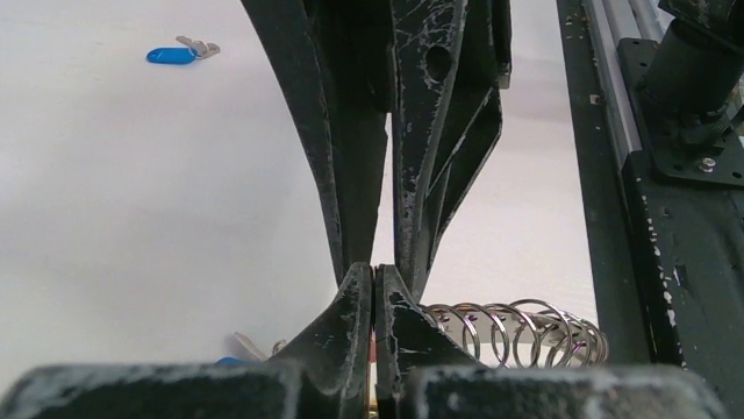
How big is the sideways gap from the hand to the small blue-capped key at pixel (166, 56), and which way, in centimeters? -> left by 19.4 centimeters
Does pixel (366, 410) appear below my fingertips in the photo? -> yes
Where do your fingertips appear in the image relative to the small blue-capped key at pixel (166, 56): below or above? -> below
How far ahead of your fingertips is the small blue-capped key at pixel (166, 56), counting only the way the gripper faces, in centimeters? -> 32.6 centimeters
